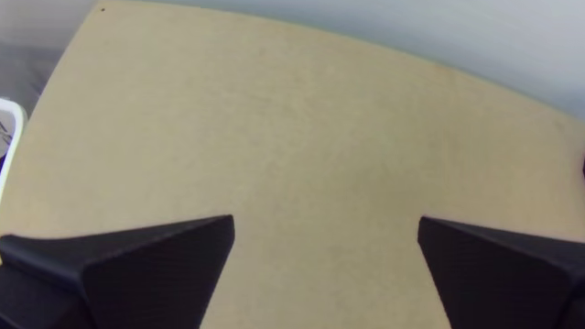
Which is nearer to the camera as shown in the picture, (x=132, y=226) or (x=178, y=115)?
(x=132, y=226)

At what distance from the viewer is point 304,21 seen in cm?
45.7

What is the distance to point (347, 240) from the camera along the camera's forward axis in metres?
0.337

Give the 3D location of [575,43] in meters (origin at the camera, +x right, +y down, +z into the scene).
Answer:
(0.526, -0.221, 0.380)

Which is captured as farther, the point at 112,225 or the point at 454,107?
the point at 454,107

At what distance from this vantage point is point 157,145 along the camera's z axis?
342 millimetres

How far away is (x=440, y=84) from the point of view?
44.7cm

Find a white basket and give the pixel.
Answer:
(13, 136)

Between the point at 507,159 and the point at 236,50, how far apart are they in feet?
1.452

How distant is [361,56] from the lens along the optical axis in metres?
0.438

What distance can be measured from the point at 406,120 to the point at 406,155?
5.3 centimetres

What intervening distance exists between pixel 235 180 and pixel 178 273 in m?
0.270

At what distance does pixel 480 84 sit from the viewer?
0.467 meters

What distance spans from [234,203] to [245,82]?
15.6 centimetres

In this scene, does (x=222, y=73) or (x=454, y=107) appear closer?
(x=222, y=73)

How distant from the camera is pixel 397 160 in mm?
383

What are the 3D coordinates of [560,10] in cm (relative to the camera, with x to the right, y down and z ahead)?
(43.7, -25.0, 33.1)

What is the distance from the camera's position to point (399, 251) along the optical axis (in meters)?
0.339
